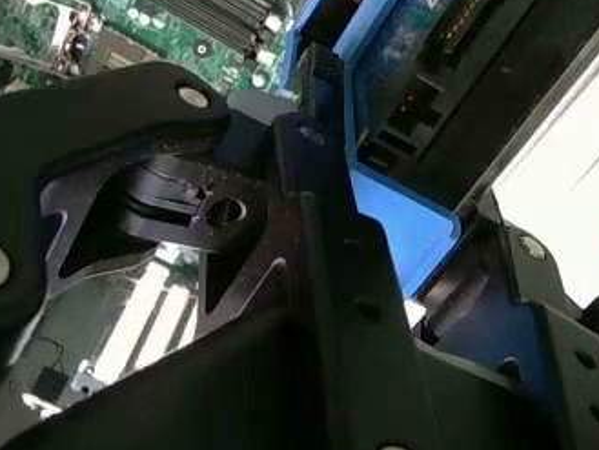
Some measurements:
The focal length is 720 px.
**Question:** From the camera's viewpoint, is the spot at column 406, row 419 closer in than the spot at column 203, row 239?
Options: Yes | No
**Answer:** Yes

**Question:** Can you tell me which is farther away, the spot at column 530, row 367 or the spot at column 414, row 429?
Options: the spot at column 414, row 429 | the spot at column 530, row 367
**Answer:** the spot at column 530, row 367

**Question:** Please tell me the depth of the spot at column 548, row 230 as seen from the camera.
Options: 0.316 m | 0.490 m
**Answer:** 0.490 m

